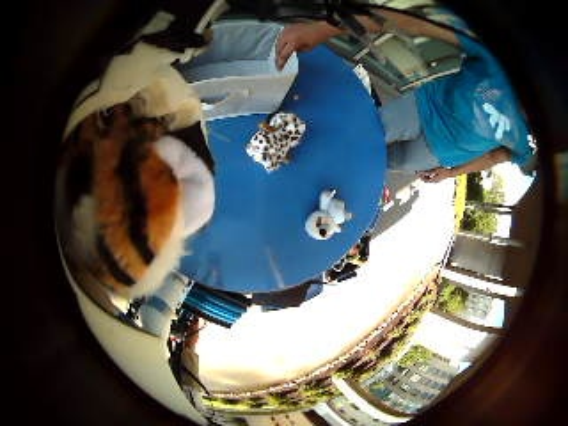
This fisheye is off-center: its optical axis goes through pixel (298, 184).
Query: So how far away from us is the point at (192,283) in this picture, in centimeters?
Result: 32.6
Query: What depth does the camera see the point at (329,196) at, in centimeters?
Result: 37.2
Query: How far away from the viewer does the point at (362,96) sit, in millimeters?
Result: 477
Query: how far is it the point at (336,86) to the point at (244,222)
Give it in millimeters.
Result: 600
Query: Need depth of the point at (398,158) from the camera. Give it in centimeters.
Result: 58.0
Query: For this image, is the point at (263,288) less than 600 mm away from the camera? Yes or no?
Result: yes
